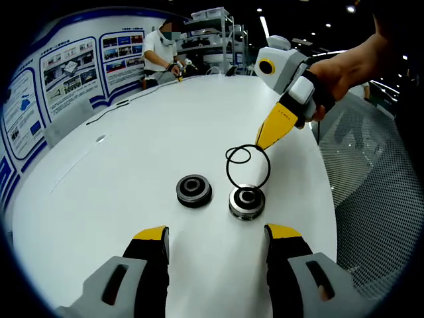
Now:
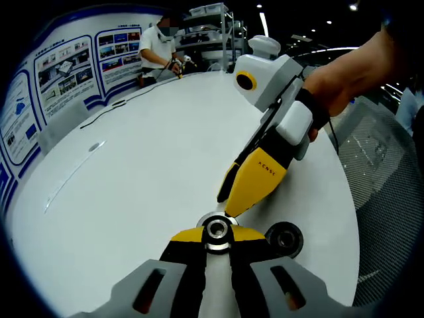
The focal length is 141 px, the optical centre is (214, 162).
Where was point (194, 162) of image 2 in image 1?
[185, 146]
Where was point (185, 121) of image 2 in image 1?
[181, 117]
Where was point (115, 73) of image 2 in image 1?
[118, 75]
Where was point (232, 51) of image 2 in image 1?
[233, 54]
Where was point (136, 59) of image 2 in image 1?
[138, 61]
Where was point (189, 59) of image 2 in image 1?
[190, 63]
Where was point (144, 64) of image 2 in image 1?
[146, 67]
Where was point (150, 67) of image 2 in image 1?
[152, 69]
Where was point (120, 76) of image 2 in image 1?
[124, 78]
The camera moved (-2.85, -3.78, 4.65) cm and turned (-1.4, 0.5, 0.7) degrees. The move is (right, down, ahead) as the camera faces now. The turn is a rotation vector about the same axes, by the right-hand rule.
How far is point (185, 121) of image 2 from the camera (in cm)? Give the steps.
In image 1: (181, 117)
Lens distortion: small
Without the rotation = (181, 117) rotated by (1.4, -0.5, -0.7) degrees = (179, 113)
Parallax in y = 113 − 121 = -8 px, too small to triangulate
Depth ≈ 33.7 cm
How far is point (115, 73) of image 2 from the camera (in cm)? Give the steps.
In image 1: (118, 75)
Lens distortion: too large to triangulate
Depth ≈ 143.4 cm
